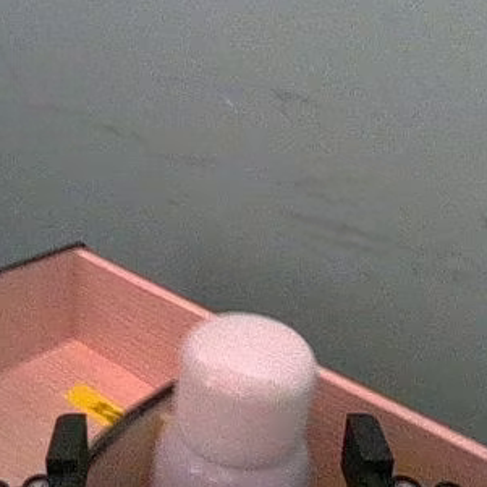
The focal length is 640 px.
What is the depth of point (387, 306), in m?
0.32
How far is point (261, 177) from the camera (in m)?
0.34
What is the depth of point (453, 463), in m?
0.22
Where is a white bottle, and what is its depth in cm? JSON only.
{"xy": [232, 458], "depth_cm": 15.9}
